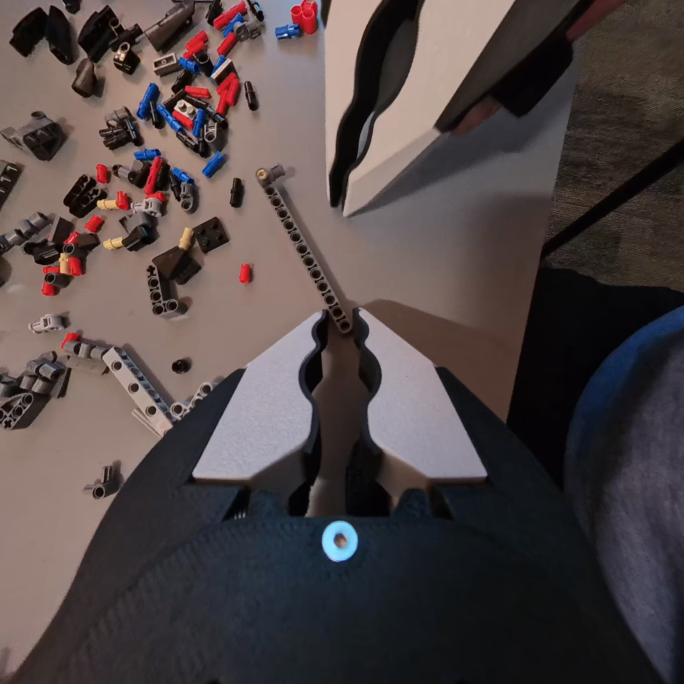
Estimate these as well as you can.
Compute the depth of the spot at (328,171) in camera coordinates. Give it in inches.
5.5 in
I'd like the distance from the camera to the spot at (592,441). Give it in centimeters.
16.3 cm
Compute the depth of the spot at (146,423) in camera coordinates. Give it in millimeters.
153 mm
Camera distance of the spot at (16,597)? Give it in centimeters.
14.9 cm
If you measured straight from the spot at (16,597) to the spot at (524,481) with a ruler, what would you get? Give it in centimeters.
24.8 cm
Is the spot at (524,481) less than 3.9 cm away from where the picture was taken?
No
